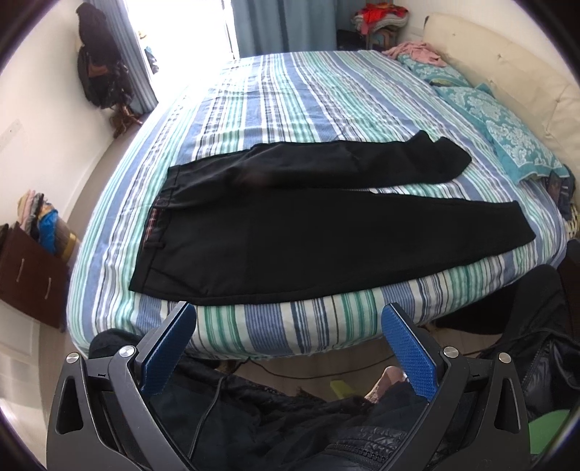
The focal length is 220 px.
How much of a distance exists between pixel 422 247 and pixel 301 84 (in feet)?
2.783

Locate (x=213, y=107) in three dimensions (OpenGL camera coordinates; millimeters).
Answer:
(-290, 520, -730)

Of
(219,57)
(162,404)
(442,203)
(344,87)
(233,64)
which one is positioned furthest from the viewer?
(219,57)

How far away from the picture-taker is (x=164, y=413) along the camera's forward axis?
0.539 feet

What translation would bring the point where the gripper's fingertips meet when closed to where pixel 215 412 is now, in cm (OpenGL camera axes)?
(-8.2, -16.1, -5.8)

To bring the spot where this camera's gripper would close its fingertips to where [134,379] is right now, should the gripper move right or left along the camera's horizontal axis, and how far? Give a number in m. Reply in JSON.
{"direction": "left", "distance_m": 0.053}

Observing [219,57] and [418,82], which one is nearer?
[418,82]

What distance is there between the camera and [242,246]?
35.6 cm

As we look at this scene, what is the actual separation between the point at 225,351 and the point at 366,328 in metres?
0.219

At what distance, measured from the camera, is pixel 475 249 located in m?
0.318

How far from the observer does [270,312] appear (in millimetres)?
306

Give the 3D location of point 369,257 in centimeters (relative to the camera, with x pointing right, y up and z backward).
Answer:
(12.9, -2.7, -33.7)

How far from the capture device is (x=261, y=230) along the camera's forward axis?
1.216 ft

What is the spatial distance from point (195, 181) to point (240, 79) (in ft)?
2.628

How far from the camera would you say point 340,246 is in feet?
1.144

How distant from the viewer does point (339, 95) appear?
0.732m

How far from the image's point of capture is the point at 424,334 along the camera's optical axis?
0.250 ft

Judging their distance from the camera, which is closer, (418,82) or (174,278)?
(174,278)

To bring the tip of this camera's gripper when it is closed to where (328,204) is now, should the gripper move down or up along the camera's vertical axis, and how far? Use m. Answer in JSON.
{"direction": "up", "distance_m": 0.098}

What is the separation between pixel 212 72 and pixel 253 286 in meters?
1.419

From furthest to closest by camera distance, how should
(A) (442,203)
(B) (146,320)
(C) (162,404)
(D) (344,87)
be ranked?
(D) (344,87)
(A) (442,203)
(B) (146,320)
(C) (162,404)

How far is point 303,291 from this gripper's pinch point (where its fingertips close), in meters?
0.189

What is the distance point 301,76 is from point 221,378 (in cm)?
116.8

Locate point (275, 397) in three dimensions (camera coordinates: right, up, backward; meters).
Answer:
(-0.015, -0.200, -0.232)

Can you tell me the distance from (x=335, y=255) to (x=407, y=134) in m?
0.524

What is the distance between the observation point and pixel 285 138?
557 millimetres
